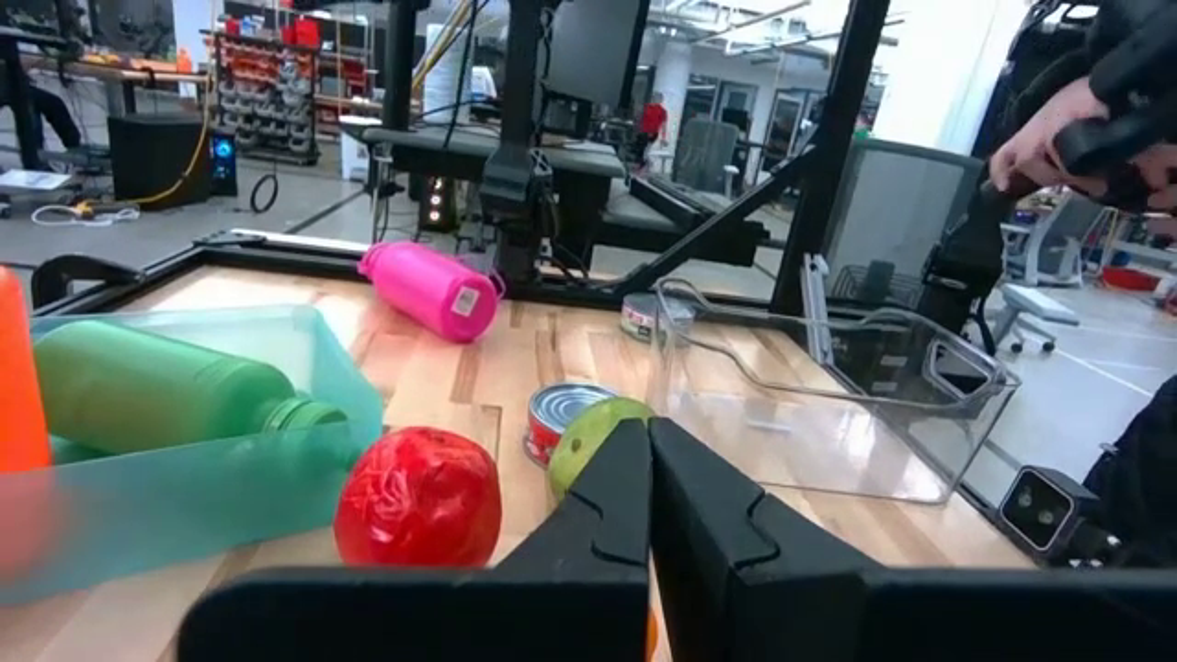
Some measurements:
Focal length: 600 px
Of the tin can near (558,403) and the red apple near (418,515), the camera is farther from the tin can.
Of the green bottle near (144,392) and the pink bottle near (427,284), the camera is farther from the pink bottle.
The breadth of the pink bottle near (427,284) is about 6.8cm.
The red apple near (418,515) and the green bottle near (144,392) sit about 17.6cm from each other.
